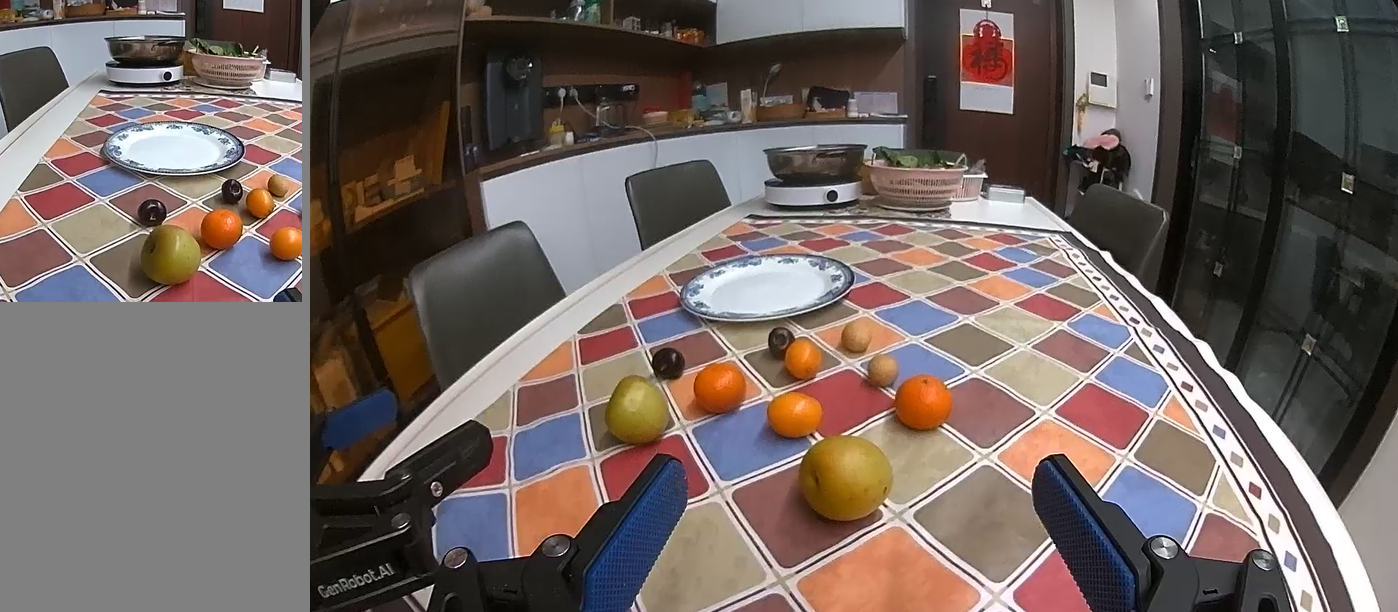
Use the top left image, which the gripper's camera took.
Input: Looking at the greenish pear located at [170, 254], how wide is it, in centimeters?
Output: 4.8 centimeters wide.
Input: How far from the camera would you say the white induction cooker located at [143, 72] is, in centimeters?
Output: Somewhere near 88.9 centimeters.
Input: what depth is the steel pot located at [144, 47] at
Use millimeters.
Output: It's 868 millimeters away.
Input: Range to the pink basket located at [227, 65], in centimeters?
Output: It's 84.3 centimeters away.
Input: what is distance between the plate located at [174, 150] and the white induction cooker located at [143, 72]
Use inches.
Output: It comes to 18.9 inches.
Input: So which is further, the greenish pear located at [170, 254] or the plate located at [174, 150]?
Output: I think the plate.
